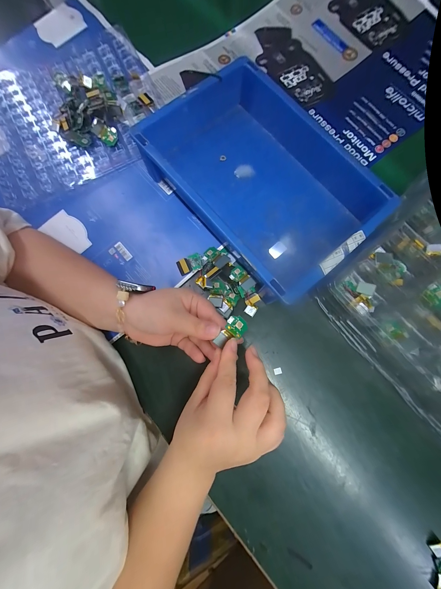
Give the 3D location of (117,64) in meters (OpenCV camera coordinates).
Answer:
(-0.175, -0.391, 0.358)

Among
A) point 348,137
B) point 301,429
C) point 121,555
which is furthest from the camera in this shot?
point 348,137

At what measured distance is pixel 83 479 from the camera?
6.43 inches

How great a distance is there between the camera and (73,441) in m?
0.17

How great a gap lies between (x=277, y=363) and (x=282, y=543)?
216 mm

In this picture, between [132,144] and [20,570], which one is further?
[132,144]

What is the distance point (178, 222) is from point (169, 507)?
0.34 m

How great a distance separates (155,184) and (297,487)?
1.543 feet

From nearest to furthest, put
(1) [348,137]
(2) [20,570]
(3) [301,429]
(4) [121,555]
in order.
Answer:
(2) [20,570] < (4) [121,555] < (3) [301,429] < (1) [348,137]

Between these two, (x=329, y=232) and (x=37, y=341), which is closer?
(x=37, y=341)

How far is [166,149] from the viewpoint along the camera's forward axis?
1.037 ft

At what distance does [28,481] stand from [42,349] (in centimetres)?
9.0

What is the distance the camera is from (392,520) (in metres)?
0.27

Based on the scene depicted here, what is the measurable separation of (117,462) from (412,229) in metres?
0.44

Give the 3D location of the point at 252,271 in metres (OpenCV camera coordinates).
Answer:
(0.045, -0.033, 0.301)

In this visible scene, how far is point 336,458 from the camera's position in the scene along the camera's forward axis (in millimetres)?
273

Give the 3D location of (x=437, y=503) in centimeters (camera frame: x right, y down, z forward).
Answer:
(28.1, 27.1, 27.2)

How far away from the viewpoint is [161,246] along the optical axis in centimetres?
31.9

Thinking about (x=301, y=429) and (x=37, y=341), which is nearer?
(x=37, y=341)

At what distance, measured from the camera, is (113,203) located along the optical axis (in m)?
0.33

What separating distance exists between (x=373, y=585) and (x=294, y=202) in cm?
50.6

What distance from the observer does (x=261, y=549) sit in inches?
10.28

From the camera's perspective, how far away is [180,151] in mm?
334
